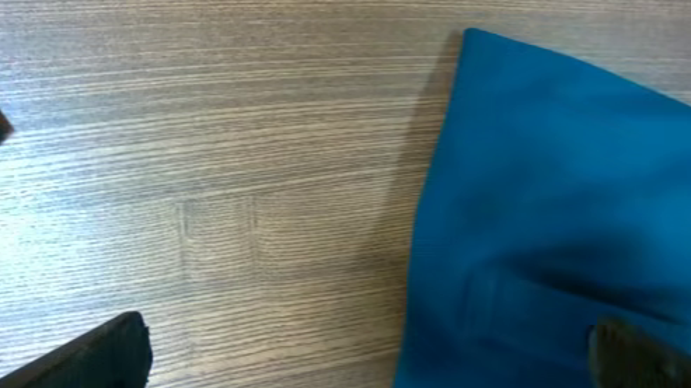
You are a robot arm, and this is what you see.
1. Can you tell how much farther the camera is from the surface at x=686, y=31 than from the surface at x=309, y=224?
6 cm
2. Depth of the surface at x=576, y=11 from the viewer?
30 cm
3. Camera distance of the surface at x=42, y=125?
23 cm
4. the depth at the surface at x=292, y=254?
26 cm
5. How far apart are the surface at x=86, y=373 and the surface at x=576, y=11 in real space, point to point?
34 cm
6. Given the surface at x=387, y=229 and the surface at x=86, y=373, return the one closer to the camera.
The surface at x=86, y=373
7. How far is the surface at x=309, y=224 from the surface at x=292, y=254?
2 cm
